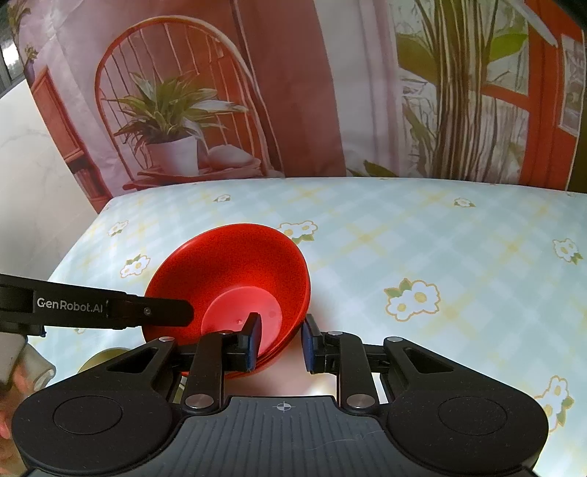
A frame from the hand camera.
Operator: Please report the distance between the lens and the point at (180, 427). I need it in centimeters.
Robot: That's 4.9 cm.
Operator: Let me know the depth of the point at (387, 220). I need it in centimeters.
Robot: The point at (387, 220) sits about 26.8 cm away.
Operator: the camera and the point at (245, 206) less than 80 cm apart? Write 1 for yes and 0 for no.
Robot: 1
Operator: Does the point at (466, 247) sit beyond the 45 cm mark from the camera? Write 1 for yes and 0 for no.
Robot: 0
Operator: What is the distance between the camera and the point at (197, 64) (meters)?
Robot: Maybe 0.346 m.
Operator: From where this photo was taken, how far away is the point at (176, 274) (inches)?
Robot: Its depth is about 7.3 in.
